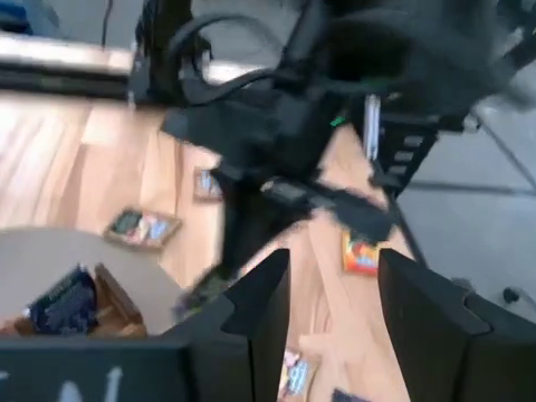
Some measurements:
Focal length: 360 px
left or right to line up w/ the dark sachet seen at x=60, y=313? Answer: left
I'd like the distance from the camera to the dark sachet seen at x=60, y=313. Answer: 309 millimeters
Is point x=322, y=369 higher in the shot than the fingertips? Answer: no
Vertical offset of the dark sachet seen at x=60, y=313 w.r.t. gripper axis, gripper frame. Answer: down by 138 millimeters
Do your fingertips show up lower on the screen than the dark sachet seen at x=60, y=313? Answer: no
